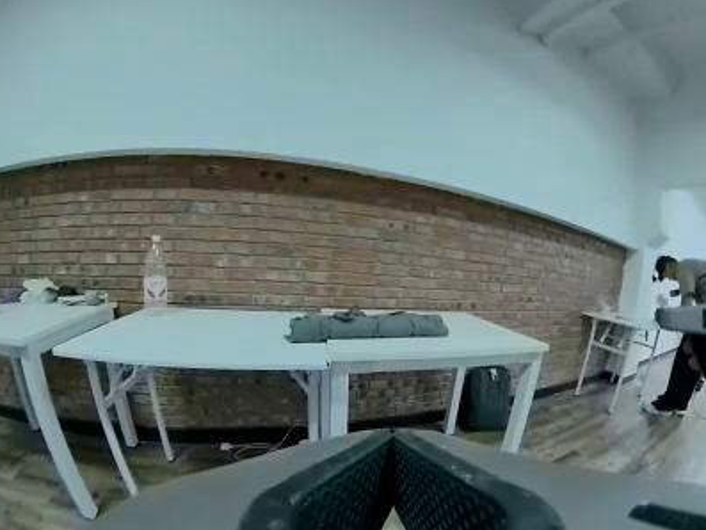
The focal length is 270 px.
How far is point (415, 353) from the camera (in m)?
0.766
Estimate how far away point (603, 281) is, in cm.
212.6
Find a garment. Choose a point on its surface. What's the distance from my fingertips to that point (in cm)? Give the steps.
Where the fingertips would meet: at (405, 425), depth: about 11.0 cm
Garment: at (367, 324), depth: about 83.8 cm
Forward = object depth - fingertip depth = 83.8 - 11.0 = 72.8 cm
Right of the fingertips: about -6.9 cm
Down from the fingertips: about 1.5 cm
Distance = sqrt(forward^2 + right^2 + down^2) = sqrt(72.8^2 + (-6.9)^2 + 1.5^2) = 73.1 cm
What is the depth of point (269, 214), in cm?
114.5
